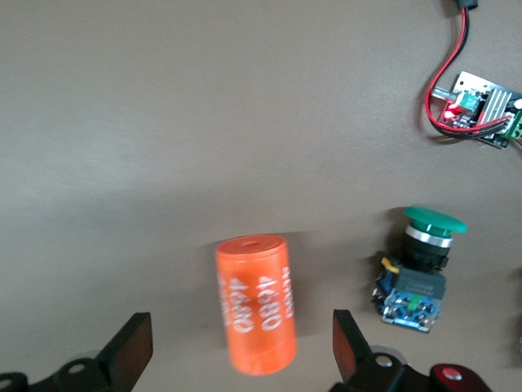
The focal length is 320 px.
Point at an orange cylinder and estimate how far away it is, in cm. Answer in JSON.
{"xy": [253, 261], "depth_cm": 18.5}
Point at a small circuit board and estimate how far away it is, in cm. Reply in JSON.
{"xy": [481, 101], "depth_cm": 20.2}
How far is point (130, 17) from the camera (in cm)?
21.0
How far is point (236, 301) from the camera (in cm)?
19.0
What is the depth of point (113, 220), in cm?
22.9
